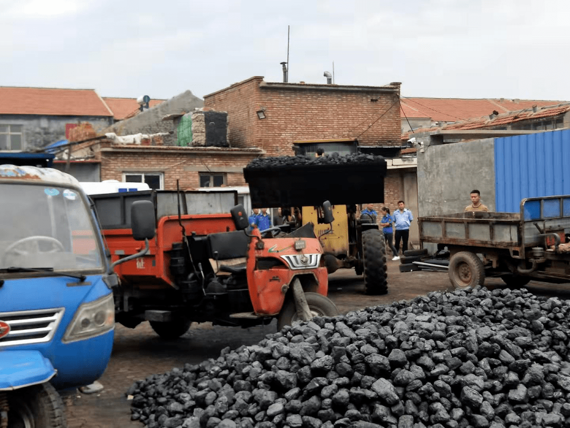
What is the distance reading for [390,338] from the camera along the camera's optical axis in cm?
567

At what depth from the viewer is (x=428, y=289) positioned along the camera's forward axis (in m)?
13.8

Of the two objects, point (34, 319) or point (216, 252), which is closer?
point (34, 319)

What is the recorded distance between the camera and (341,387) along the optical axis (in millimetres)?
5258

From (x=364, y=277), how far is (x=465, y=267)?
1.87m

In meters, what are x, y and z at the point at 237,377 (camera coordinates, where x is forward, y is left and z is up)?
(5.83, 0.41, -1.41)

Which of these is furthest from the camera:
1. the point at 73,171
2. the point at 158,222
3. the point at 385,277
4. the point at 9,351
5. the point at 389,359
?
the point at 73,171

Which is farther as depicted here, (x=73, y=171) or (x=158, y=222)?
(x=73, y=171)

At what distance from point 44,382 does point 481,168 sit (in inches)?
570

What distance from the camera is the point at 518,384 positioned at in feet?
17.7

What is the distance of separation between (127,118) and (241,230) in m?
24.3

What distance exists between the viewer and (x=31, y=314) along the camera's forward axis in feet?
15.4

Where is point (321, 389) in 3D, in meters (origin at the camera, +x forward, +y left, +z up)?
(5.25, -0.28, -1.36)

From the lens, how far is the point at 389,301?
40.3 ft

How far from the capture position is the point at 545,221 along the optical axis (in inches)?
452

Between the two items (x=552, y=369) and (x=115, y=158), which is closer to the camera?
(x=552, y=369)

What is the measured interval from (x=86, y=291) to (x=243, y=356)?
67.5 inches

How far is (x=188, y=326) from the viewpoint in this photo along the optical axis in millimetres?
9891

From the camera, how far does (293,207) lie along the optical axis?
13.3 meters

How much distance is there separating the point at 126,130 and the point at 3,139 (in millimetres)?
14650

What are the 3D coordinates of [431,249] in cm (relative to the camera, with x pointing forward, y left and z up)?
(1770, -385, -92)

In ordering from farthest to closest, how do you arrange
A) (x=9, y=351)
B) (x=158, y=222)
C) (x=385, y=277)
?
(x=385, y=277)
(x=158, y=222)
(x=9, y=351)

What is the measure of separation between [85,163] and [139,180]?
192 cm
